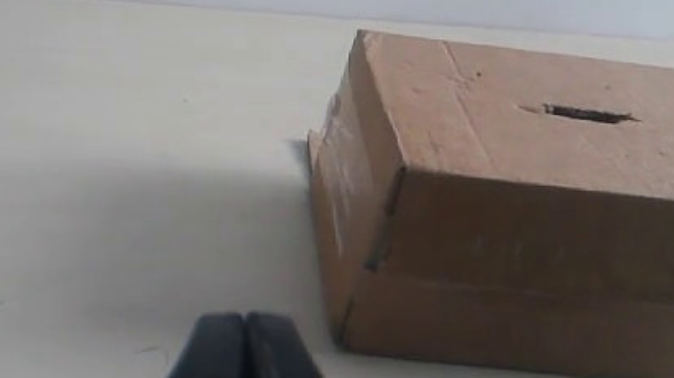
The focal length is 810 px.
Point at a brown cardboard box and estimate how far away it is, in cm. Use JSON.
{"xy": [536, 211], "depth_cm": 32.7}
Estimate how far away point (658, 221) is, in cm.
33.0
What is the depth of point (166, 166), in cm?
48.6
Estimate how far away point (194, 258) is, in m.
0.420
